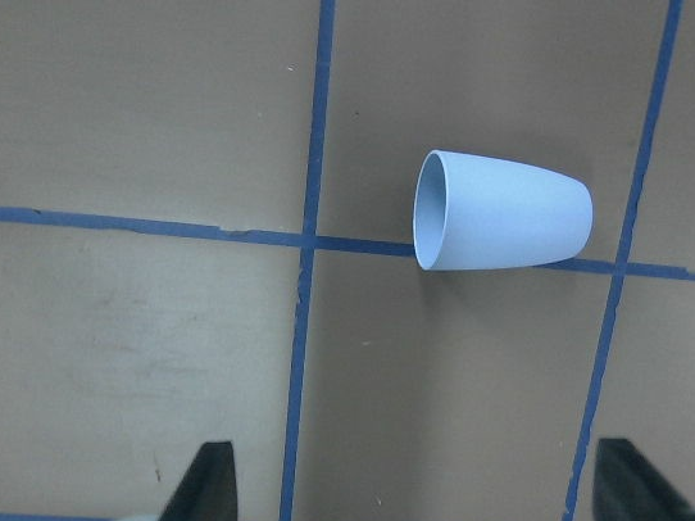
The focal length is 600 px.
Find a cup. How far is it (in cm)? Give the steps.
Location: (486, 212)
Opposite edges: (414, 210), (591, 210)
Span in the image = 591 − 414 = 177 px
Actual span ≈ 11.6 cm
Depth = focal length × actual span ÷ span in the image = 600 × 11.6 ÷ 177 = 39.3 cm
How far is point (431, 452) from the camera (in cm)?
48.7
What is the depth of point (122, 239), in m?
0.424
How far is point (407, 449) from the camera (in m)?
0.485
